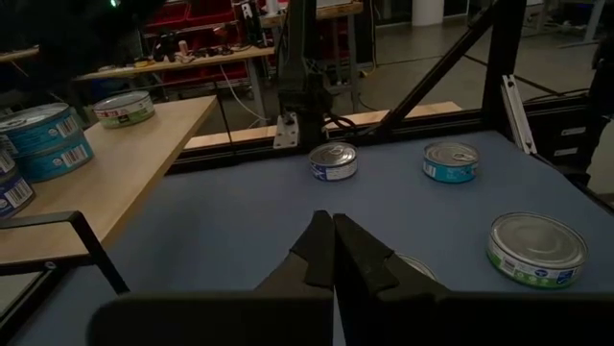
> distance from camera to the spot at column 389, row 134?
It's 0.634 m away.
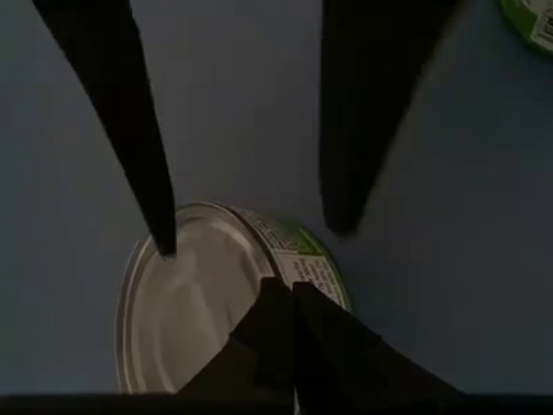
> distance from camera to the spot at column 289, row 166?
It's 0.194 m away.
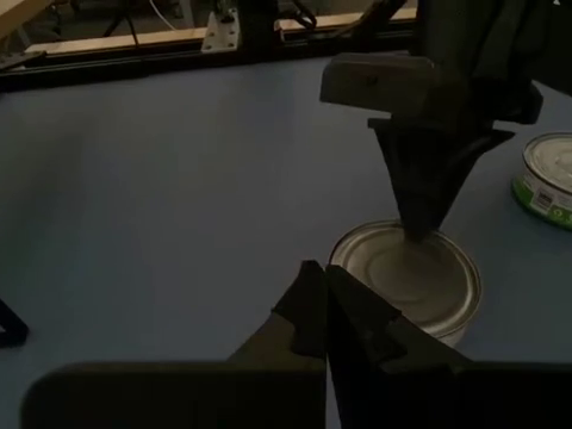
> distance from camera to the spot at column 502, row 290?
It's 0.241 m away.
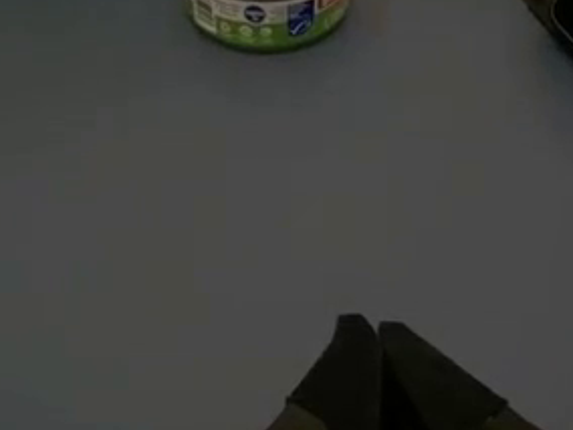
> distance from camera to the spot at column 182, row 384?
It's 0.227 m away.
